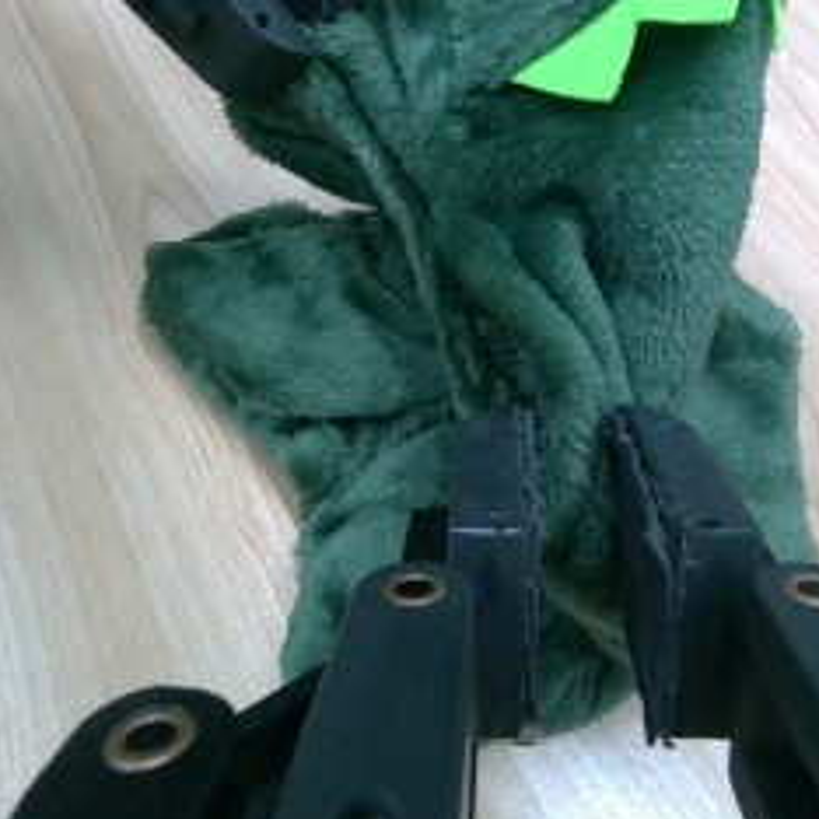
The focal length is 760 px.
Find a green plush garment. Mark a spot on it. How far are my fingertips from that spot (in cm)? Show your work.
Where the fingertips would meet: pixel (563, 463), depth ≈ 11.2 cm
Green plush garment: pixel (526, 285), depth ≈ 9.9 cm
Ahead = object depth − fingertip depth = 9.9 − 11.2 = -1.3 cm
Right of the fingertips ≈ -0.6 cm
Down from the fingertips ≈ -2.4 cm
Distance = √(ahead² + right² + down²) = √((-1.3)² + (-0.6)² + (-2.4)²) = 2.8 cm
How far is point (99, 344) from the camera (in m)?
0.200
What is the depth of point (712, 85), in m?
0.103
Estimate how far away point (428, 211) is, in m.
0.134
